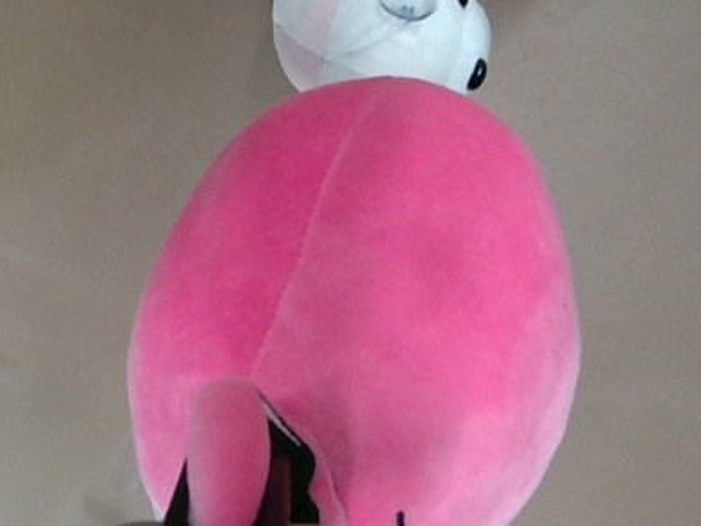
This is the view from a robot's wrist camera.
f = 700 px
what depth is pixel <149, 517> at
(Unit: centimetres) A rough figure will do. Roughly 97 centimeters from the viewpoint.
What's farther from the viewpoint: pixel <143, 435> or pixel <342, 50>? Pixel <342, 50>, by depth.
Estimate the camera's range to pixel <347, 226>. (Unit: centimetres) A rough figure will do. I'd estimate 21 centimeters.
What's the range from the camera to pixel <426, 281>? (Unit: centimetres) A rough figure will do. Around 21 centimeters.
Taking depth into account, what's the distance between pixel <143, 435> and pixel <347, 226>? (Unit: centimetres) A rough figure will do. Just about 9 centimeters.
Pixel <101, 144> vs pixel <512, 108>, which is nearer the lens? I'd say pixel <512, 108>.
